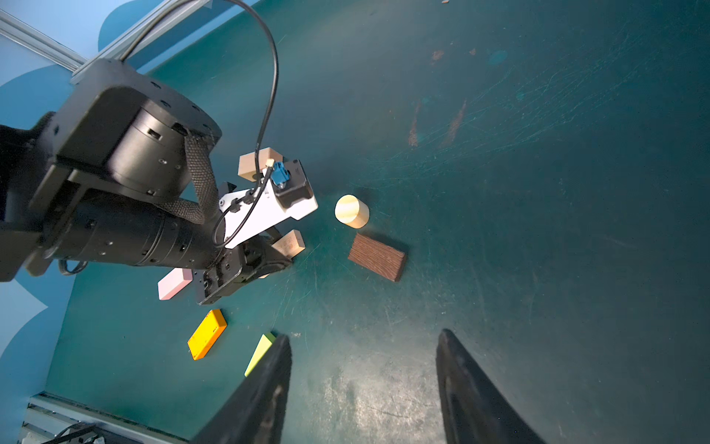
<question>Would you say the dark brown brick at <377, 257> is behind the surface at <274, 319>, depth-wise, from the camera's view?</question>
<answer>no</answer>
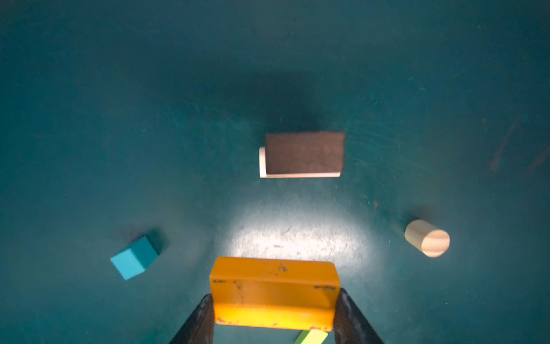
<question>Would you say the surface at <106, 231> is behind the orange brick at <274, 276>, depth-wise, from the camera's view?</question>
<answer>yes</answer>
